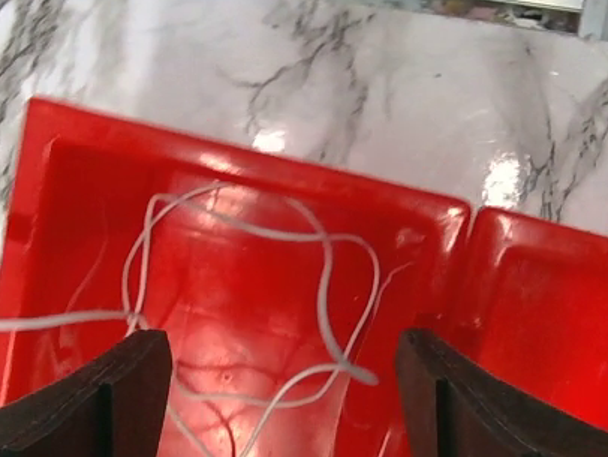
Guess how far point column 60, row 158 is from the lens. No need to be exact.
19 cm, roughly.
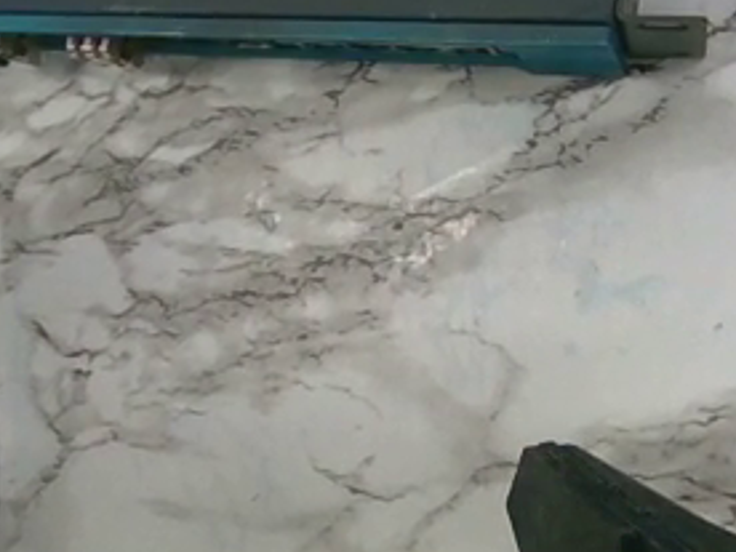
Guess how far point column 556, row 308 is from the lens. No need to be exact.
30 cm, roughly.
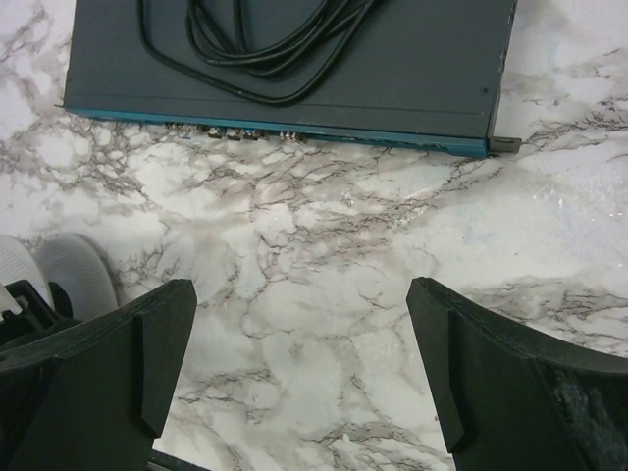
Guess how far point column 520, row 457 is from the lens. No need to be exact.
7 cm, roughly.
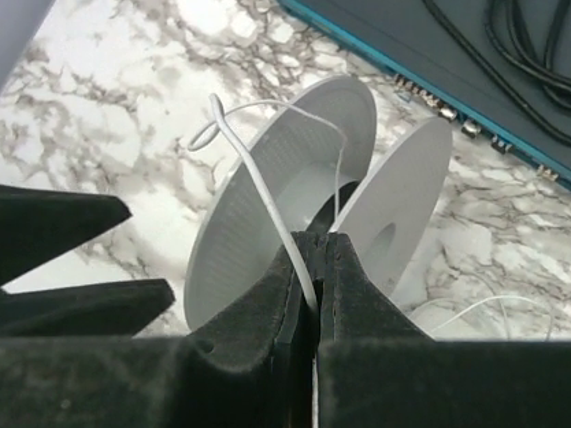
Guess how far point column 557, row 231 is from the lens. No need to be exact.
39 cm, roughly.
